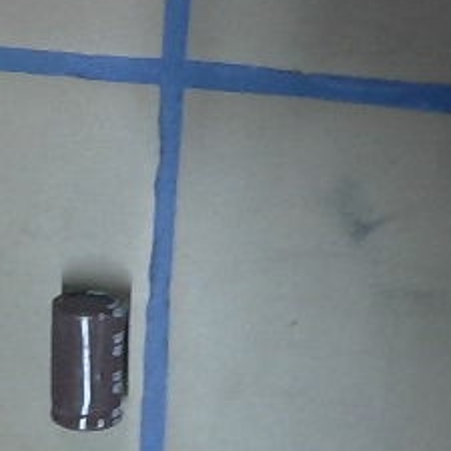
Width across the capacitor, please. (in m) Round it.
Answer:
about 0.03 m
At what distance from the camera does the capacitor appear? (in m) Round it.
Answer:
about 0.37 m
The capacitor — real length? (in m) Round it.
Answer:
about 0.06 m
